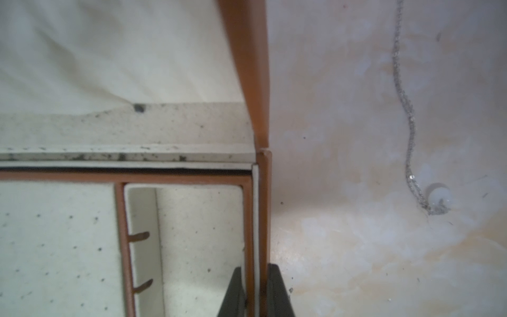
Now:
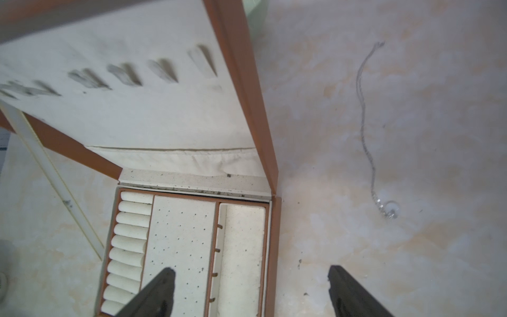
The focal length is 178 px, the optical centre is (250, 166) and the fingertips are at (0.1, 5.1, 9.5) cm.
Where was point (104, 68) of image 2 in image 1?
out of view
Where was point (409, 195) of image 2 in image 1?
[466, 170]
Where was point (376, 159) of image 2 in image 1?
[416, 110]
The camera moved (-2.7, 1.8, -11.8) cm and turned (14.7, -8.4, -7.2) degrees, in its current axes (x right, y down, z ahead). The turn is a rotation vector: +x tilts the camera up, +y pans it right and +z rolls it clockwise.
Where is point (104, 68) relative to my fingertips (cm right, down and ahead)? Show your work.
In image 1: out of view, so can't triangulate
Depth ≈ 9.5 cm
Right of the camera ≈ -7.8 cm
Down from the camera ≈ -4.9 cm
From the fingertips = (right, down, depth) - fingertips = (-7.8, -4.9, 9.5) - (0.1, 5.1, 9.5) = (-7.9, -10.0, 0.0) cm
If I closed now, would that point be between the fingertips? no
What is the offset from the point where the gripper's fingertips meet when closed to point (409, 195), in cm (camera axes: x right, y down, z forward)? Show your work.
In image 1: (466, 170)
Lens distortion: small
With the camera's turn undone = (466, 170) rotated by (-14.7, 8.4, 7.2) degrees = (559, 262)
Disparity in x = 559 - 409 = 150 px
Pixels from centre = 559 - 250 = 309 px
Depth = (focal length · move right - pixels from centre · move ahead) / disparity = (178 · (-2.7) - 309 · (-11.8)) / 150 = (-480.6 - (-3646.2)) / 150 = 3165.6 / 150 = 21.1 cm
Right of the camera ≈ 18.9 cm
Down from the camera ≈ 3.1 cm
From the fingertips = (right, down, depth) - fingertips = (18.9, 3.1, 21.1) - (0.1, 5.1, 9.5) = (18.8, -2.0, 11.6) cm
If I closed now, would that point be between the fingertips? no
